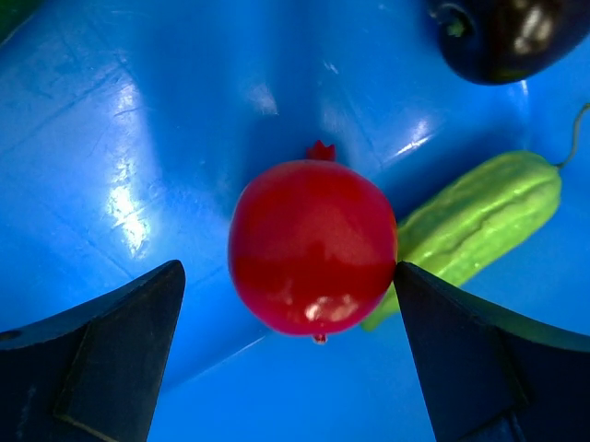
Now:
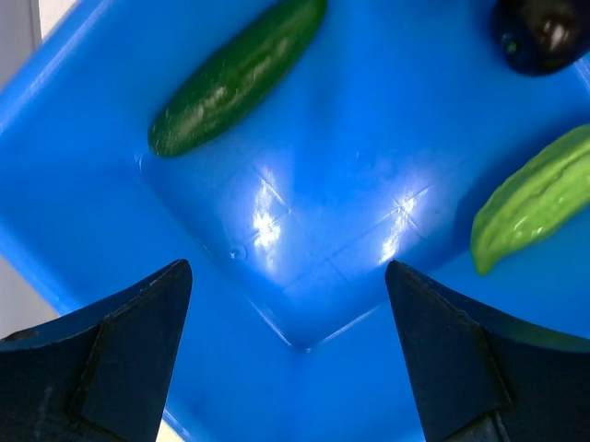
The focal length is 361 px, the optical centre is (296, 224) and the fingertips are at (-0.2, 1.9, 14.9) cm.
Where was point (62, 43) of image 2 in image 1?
out of view
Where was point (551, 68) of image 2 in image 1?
[501, 78]
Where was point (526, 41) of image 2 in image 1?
[481, 27]
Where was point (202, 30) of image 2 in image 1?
out of view
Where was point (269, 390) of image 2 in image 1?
out of view
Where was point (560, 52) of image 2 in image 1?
[524, 55]
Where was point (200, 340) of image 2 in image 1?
out of view
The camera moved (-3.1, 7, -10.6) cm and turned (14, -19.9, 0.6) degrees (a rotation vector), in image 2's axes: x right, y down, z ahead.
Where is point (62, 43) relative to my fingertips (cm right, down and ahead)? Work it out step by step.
Match in image 1: out of view, so can't triangulate
Depth by eye ≈ 17.6 cm
Right of the camera ≈ -11.6 cm
Down from the camera ≈ -9.0 cm
From the fingertips = (right, down, depth) − fingertips = (-11.6, -9.0, 17.6) − (-0.2, 1.9, 14.9) = (-11.4, -10.9, 2.7) cm
Between the fingers? no
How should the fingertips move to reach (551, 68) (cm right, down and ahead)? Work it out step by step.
Match in image 1: (501, 78)
Lens distortion: small
Without the rotation = (501, 78) rotated by (-14, 19.9, -0.6) degrees = (687, 141)
Shift in x = 687 − 551 = 136 px
Pixels from centre = 687 − 296 = 391 px
Depth = (focal length × move right − pixels from centre × move ahead) ÷ shift = (361 × (-3.1) − 391 × (-10.6)) ÷ 136 = (-1119.1 − (-4144.6)) ÷ 136 = 3025.5 ÷ 136 = 22.2 cm
Right of the camera ≈ 16.0 cm
Down from the camera ≈ -9.7 cm
From the fingertips = (right, down, depth) − fingertips = (16.0, -9.7, 22.2) − (-0.2, 1.9, 14.9) = (16.2, -11.6, 7.3) cm
Between the fingers? no
